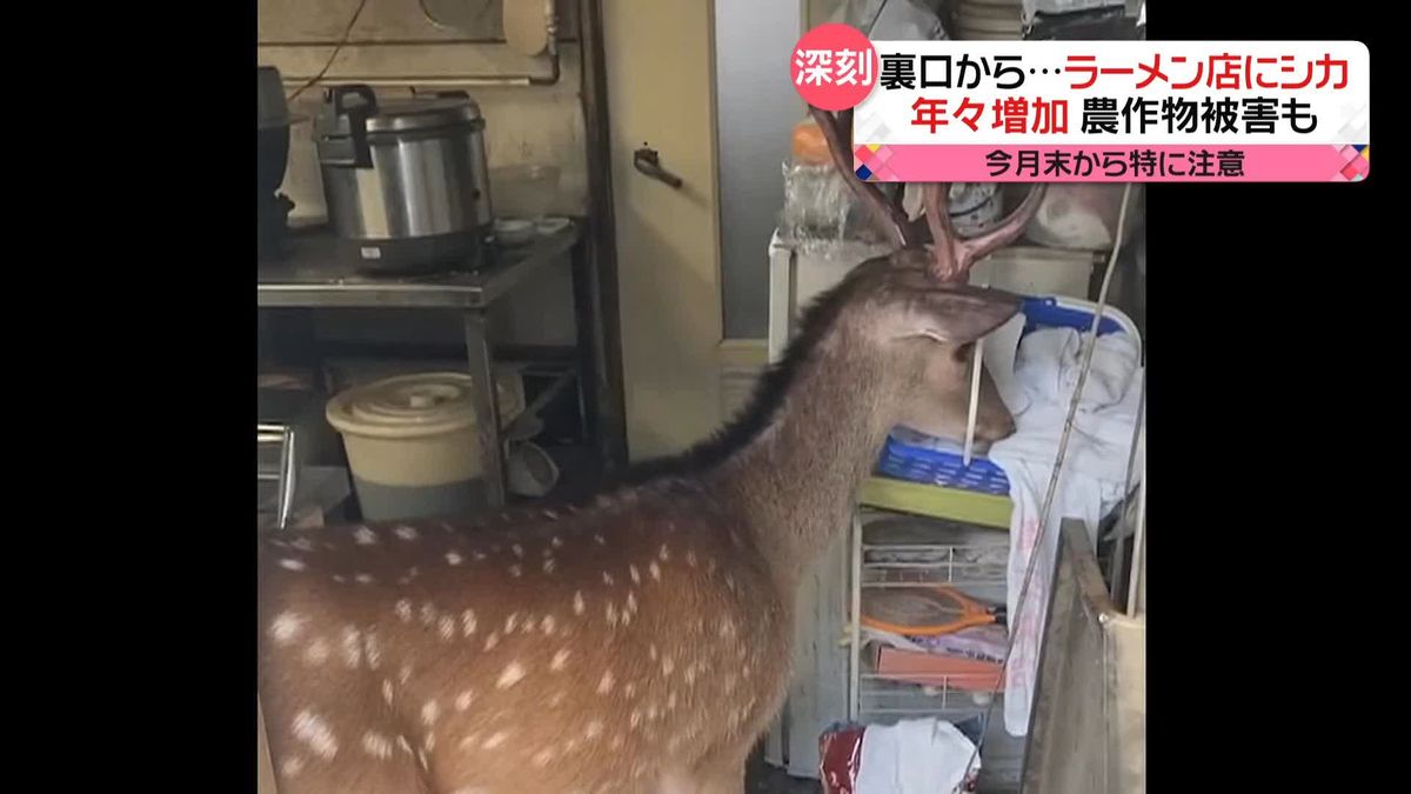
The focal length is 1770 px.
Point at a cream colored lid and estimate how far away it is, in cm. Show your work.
Location: (405, 406)
Edge pixels: (326, 413), (470, 399)
Apparent size = √((470 - 326)² + (413 - 399)²) = 145 px
Actual size ≈ 33.3 cm
Distance from the camera = focal length × actual size / apparent size = 1770 × 33.3 / 145 = 406.5 cm
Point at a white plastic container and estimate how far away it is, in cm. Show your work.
Location: (418, 442)
Edge pixels: (352, 469), (523, 400)
Apparent size = √((523 - 352)² + (469 - 400)²) = 184 px
Actual size ≈ 42.7 cm
Distance from the camera = focal length × actual size / apparent size = 1770 × 42.7 / 184 = 410.8 cm
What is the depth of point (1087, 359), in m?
4.052
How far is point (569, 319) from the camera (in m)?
4.138
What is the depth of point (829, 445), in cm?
422.9
